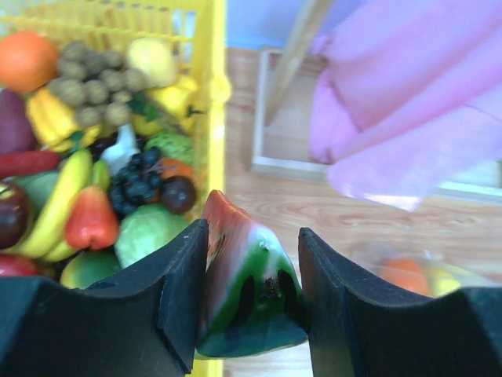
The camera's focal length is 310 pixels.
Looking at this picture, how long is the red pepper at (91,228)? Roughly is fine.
8 centimeters
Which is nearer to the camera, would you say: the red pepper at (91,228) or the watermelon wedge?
the watermelon wedge
